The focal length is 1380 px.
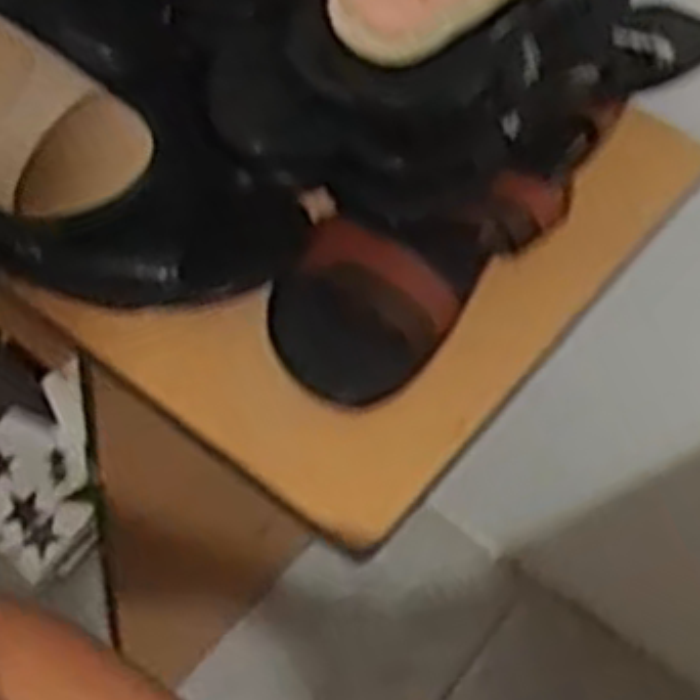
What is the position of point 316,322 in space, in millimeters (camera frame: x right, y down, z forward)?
(-20, -16, 814)

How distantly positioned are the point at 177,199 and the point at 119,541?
0.47 m

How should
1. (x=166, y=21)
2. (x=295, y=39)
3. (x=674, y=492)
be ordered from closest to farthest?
(x=295, y=39), (x=166, y=21), (x=674, y=492)

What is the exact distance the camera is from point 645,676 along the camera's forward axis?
1.48 metres

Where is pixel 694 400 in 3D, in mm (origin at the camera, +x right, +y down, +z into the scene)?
(265, 38, 1080)

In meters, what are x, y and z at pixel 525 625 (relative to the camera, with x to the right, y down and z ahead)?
(0.190, 0.300, 1.527)

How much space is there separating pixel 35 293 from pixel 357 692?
859mm

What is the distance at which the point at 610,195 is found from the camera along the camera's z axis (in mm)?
913

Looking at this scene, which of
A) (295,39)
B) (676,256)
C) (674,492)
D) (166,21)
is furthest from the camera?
(674,492)

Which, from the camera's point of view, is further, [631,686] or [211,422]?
[631,686]

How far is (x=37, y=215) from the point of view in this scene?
79.0 centimetres

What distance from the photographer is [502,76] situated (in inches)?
32.10

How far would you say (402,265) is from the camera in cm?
82.5

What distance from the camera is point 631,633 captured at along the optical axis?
149.5 cm

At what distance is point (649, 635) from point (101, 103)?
3.133 ft

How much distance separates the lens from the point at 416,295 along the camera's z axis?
82.2cm

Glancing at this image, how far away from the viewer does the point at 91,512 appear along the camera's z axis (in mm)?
1278

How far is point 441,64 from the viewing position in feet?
2.45

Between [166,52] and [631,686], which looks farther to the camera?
[631,686]

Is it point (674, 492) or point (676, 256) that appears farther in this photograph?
point (674, 492)

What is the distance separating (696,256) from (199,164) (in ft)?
1.27

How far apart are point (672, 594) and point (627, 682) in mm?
105

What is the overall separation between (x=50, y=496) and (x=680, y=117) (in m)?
0.68
